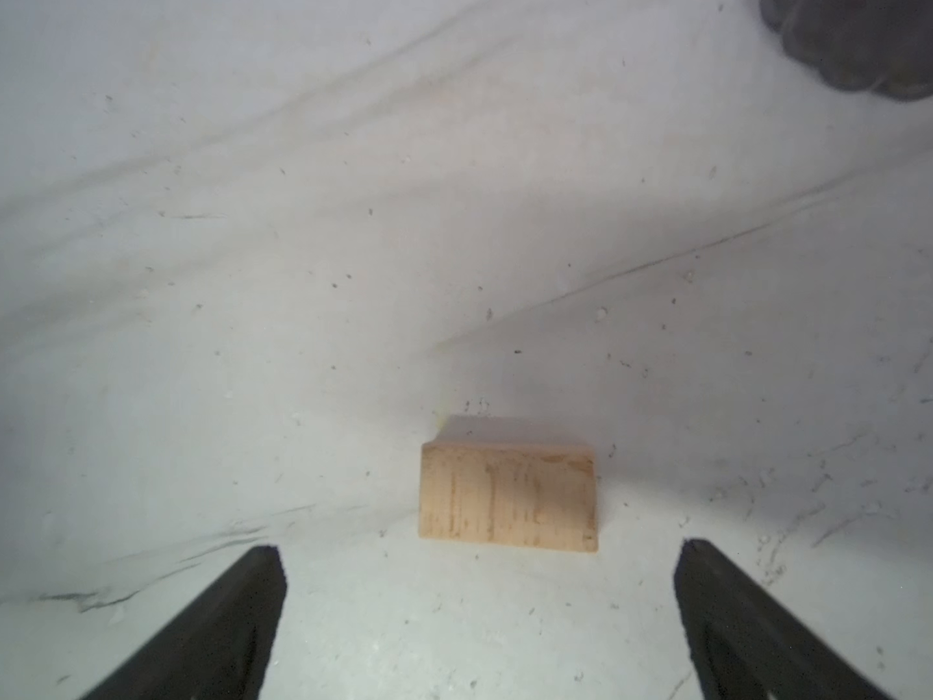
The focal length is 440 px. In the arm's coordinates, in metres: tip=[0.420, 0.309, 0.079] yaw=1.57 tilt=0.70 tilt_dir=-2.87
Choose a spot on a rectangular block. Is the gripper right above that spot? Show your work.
Rectangular block: pixel (508, 500)
Going straight down, the gripper lands at: (510, 519)
Error right in the image ≈ 0.000 m
Error up in the image ≈ 0.005 m
Image right, in the arm's axes = (cos(yaw), sin(yaw)) = (cos(1.57), sin(1.57)) = (0.001, 1.000)
Image up, in the arm's axes = (-sin(yaw), cos(yaw)) = (-1.000, 0.001)
Move = error right × image right + error up × image up = 0.000 × (0.001, 1.000) + 0.005 × (-1.000, 0.001) = (-0.005, 0.000) m
New position = tip + move = (0.420, 0.309) + (-0.005, 0.000) = (0.415, 0.309) m
Length of the move = √((-0.005)² + 0.000²) = 0.005 m
Lined up (within 0.02 m)? 0.005 < 0.02, so yes
